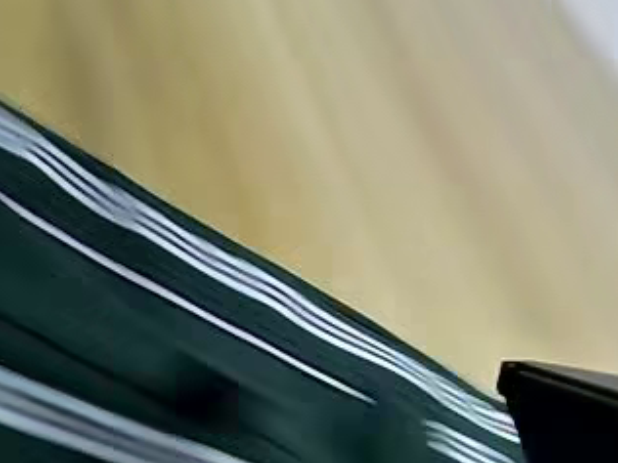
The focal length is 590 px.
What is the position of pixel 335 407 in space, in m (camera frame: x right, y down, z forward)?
(0.007, 0.047, 0.155)

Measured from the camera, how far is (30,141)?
0.146m

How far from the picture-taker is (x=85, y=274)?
0.434 feet

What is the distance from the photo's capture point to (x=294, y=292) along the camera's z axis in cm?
17.4

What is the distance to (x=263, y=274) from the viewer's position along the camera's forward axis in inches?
6.69

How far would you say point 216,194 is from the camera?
0.591 feet

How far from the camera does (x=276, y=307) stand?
0.164m

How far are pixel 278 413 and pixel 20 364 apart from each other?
0.204 feet

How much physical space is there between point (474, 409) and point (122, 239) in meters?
0.123

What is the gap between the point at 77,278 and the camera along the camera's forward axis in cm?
13.1

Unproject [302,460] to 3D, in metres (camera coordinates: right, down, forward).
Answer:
(-0.001, 0.055, 0.138)

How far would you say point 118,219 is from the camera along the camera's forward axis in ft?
0.487

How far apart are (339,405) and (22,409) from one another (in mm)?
82

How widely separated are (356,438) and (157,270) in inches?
2.68

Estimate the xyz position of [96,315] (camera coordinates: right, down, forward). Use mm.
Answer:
(-48, 19, 128)

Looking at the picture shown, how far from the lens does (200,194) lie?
0.575ft
